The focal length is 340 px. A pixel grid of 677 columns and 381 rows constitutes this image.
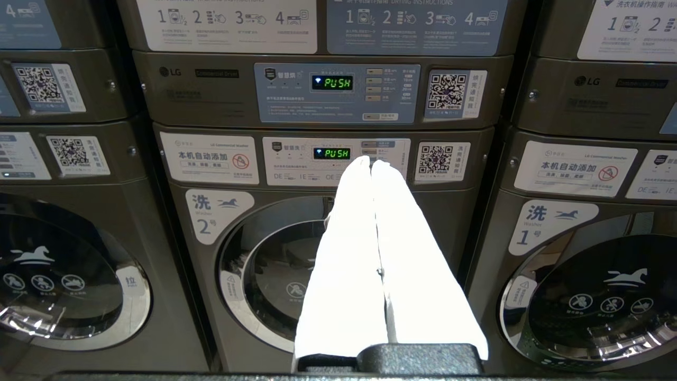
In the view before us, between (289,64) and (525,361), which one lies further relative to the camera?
(525,361)

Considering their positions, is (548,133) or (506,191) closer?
(548,133)

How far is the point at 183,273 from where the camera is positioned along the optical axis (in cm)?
91.4

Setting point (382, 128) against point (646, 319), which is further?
point (646, 319)

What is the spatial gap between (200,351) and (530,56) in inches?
45.27

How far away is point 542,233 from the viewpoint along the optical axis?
29.37 inches

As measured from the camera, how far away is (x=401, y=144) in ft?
2.17

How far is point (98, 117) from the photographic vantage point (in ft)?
2.15

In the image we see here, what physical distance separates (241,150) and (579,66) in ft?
1.97

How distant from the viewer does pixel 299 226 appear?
2.555 ft

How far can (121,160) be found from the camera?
70.8 centimetres

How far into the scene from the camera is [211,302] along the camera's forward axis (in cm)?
91.6

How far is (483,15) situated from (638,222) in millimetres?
541

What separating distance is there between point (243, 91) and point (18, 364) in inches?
45.64

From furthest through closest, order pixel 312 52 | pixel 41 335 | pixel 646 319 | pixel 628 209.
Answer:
pixel 41 335
pixel 646 319
pixel 628 209
pixel 312 52

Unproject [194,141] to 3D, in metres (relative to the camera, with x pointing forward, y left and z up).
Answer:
(0.663, 0.277, 0.102)

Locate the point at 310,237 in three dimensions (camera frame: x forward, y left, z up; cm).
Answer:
(80.1, 6.9, -9.8)

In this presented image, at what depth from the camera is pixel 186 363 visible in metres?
1.08

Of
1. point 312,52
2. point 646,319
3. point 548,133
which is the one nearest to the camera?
point 312,52

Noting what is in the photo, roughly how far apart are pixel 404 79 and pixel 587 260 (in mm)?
598

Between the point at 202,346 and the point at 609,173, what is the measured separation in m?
1.14

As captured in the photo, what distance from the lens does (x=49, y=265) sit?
33.84 inches

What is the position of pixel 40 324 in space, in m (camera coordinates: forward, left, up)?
(0.956, 0.831, -0.359)
